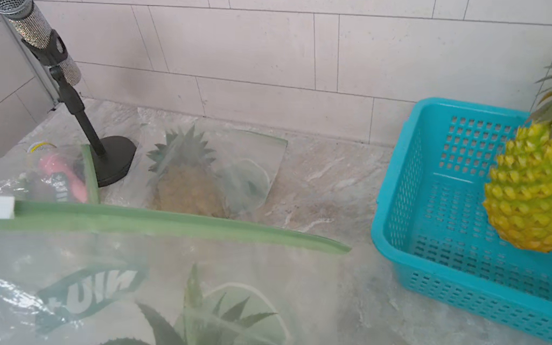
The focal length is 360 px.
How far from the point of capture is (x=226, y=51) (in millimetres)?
627

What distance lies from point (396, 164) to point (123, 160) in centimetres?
46.8

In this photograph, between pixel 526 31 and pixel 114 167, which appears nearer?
pixel 526 31

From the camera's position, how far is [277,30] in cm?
56.5

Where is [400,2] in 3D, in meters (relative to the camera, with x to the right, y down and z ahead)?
(0.161, -0.206, 0.477)

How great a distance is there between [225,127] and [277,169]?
0.429 feet

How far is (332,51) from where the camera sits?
1.819 ft

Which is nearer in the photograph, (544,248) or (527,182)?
(527,182)

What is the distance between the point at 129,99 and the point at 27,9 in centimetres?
36.3

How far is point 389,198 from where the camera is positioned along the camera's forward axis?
0.40 metres

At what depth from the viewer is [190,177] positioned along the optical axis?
47.2 centimetres

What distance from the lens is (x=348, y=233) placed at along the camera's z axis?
0.51 meters

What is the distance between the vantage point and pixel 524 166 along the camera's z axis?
0.40m

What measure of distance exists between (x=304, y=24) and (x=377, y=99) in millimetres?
159

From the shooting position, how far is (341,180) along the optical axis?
57.6 cm

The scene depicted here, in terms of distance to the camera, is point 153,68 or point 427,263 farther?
point 153,68

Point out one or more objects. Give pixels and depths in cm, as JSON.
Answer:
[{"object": "stand", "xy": [82, 118], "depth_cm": 59.5}, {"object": "teal basket", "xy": [412, 180], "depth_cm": 48.2}]

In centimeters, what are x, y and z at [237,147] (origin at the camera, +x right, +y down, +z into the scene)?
(-6.7, -3.8, 61.6)
